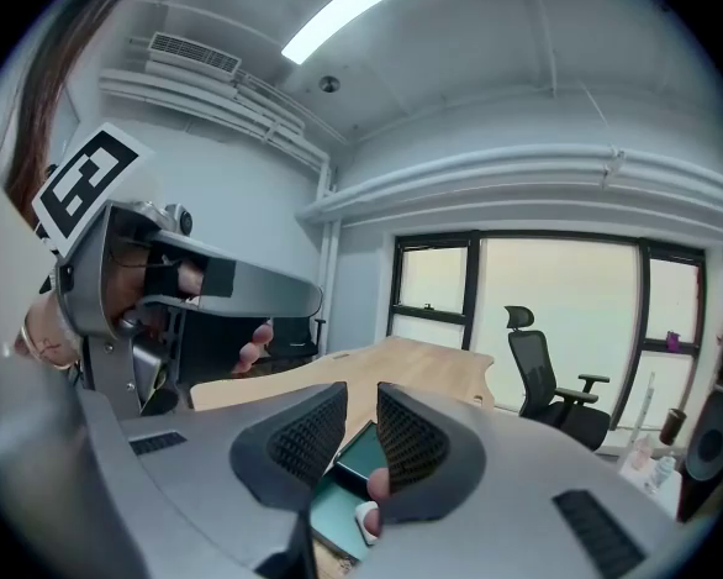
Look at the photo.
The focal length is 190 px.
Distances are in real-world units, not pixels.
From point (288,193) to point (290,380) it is 226 cm.
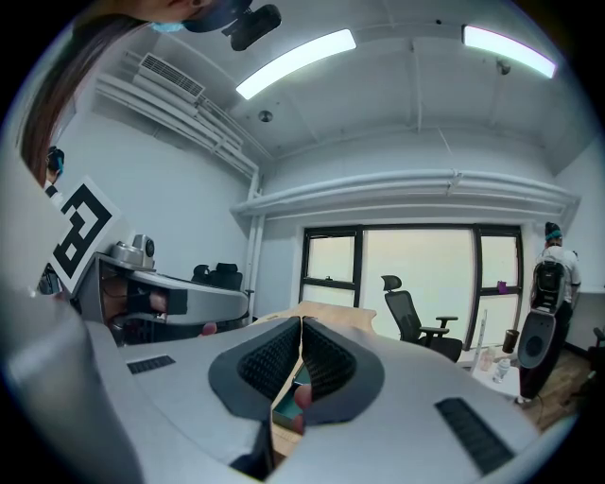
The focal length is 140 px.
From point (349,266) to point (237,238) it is 192 cm.
